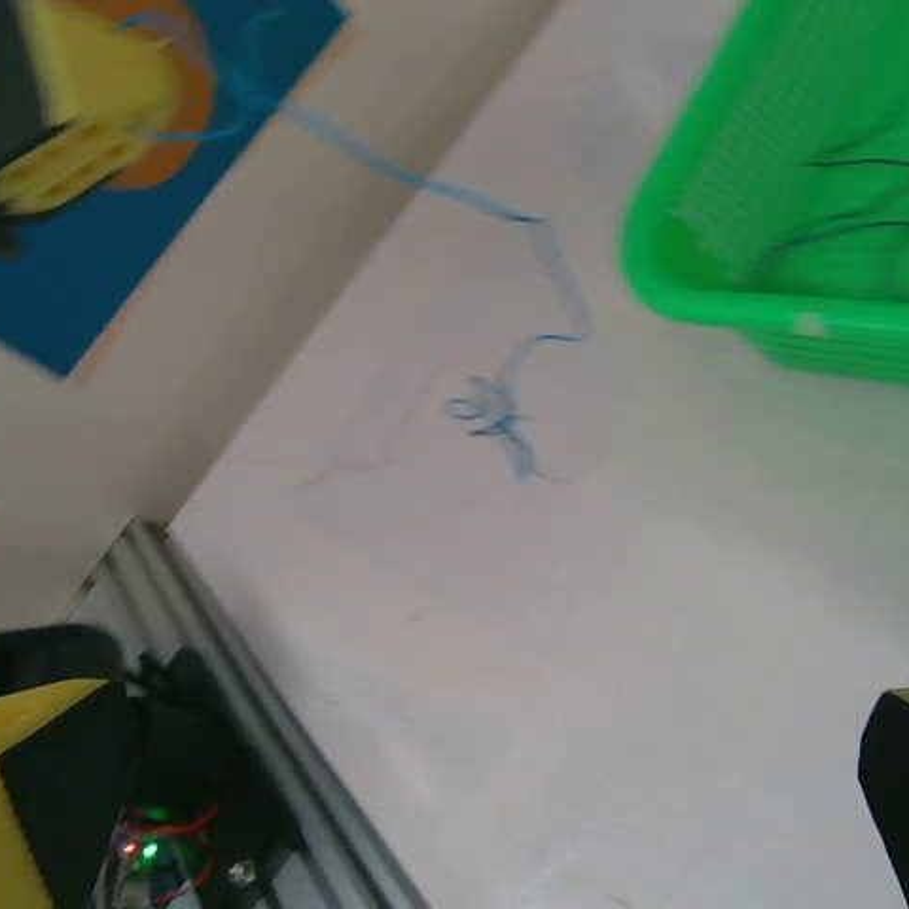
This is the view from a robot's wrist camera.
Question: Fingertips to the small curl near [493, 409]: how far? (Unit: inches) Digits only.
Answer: 15.7

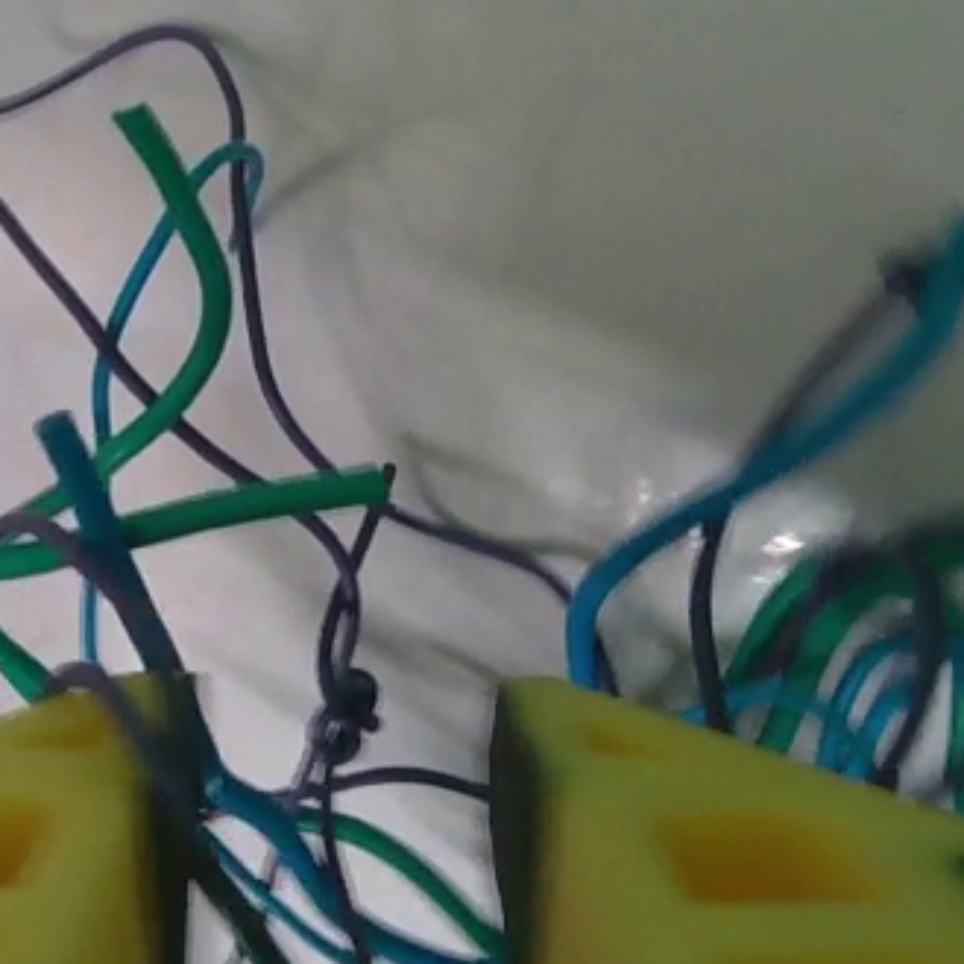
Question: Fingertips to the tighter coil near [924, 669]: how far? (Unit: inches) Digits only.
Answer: 2.2

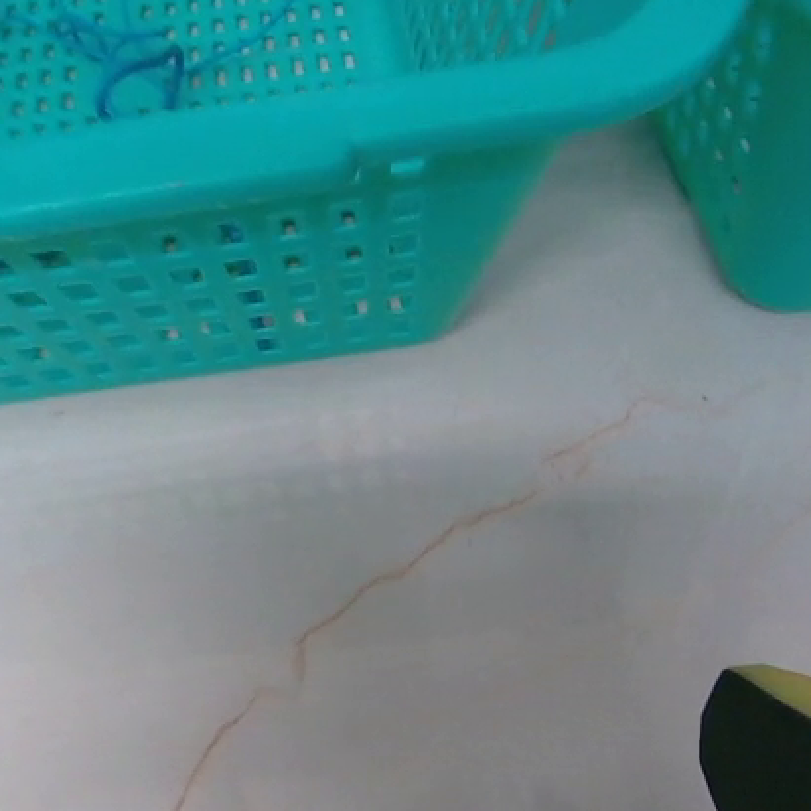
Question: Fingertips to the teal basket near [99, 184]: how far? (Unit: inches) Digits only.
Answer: 2.9

